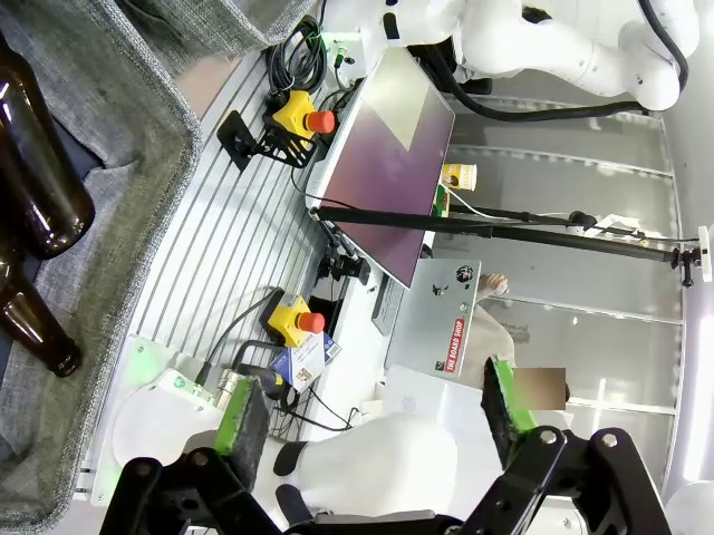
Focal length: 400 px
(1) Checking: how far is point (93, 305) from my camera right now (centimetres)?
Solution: Its depth is about 23 centimetres.
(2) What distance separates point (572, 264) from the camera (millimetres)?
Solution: That's 2617 millimetres.
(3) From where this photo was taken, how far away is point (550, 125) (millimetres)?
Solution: Its depth is about 2885 millimetres.
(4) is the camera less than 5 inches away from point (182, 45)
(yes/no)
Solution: No
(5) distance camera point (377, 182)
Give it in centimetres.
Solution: Close to 88 centimetres.
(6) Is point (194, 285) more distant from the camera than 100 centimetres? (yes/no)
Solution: No
